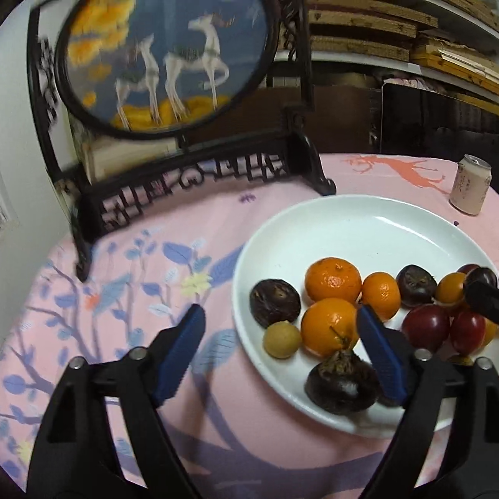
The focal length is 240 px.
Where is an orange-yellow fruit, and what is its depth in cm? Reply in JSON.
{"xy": [329, 278], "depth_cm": 16.6}
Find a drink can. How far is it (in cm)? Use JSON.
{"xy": [472, 180], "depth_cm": 26.6}
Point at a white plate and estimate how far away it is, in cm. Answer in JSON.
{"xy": [383, 234], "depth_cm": 25.1}
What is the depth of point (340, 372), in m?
0.108
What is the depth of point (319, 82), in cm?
89.1
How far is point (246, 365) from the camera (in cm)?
15.2
